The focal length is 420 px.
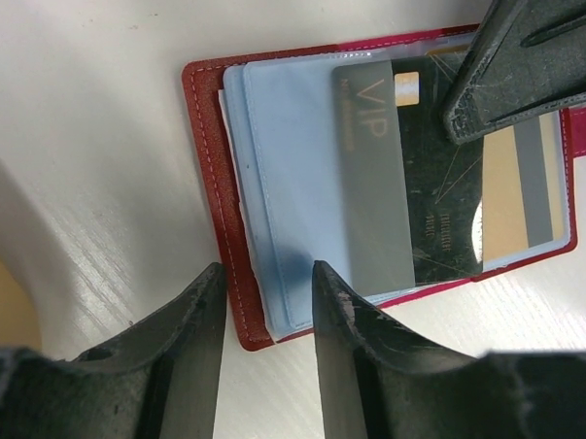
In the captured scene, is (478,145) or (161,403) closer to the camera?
(161,403)

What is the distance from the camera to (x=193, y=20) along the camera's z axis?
13.9 cm

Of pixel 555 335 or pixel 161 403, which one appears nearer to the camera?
pixel 161 403

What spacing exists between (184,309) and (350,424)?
0.04 m

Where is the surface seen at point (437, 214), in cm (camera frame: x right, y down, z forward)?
(5.5, -0.2, 16.1)

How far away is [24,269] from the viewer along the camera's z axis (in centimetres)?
13.1

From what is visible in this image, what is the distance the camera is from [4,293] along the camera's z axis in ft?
0.37

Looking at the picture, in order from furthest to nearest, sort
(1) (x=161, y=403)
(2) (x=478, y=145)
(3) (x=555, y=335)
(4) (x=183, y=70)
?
(3) (x=555, y=335)
(2) (x=478, y=145)
(4) (x=183, y=70)
(1) (x=161, y=403)

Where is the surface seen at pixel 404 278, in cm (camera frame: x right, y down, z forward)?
(4.2, 2.2, 16.3)

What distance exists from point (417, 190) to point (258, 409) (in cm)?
10.3

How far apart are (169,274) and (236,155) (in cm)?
4.8

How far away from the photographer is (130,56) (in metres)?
0.13

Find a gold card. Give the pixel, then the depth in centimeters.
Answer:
(500, 194), 16.8 centimeters

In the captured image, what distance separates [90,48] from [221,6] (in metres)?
0.04

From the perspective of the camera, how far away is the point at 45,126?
129 millimetres

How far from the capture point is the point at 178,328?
8.5cm

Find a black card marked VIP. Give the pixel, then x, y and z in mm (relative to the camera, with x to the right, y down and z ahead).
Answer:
[424,199], at (49, -7, 159)

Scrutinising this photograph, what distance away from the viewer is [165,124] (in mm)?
140

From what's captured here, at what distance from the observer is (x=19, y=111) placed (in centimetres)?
12.6
